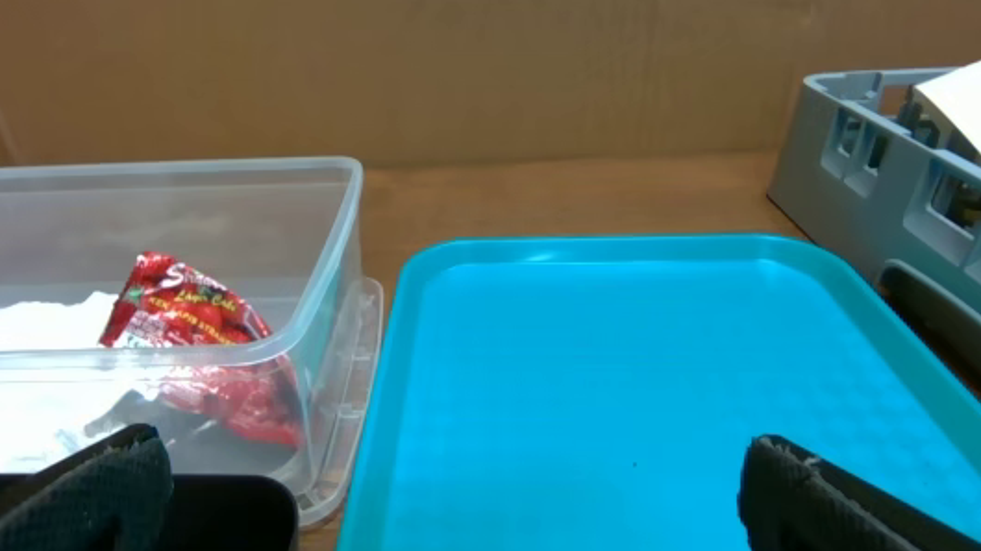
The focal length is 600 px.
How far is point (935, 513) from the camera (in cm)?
25.5
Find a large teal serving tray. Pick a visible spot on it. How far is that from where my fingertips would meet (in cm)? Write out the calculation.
Where the fingertips would meet: at (451, 458), depth ~ 9.5 cm
Large teal serving tray: at (641, 355), depth ~ 35.3 cm
Ahead = object depth - fingertip depth = 35.3 - 9.5 = 25.8 cm
Right of the fingertips ~ 10.9 cm
Down from the fingertips ~ 3.1 cm
Straight-line distance = sqrt(ahead**2 + right**2 + down**2) = sqrt(25.8**2 + 10.9**2 + 3.1**2) = 28.2 cm
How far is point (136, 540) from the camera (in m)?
0.086
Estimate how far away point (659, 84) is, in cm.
58.0
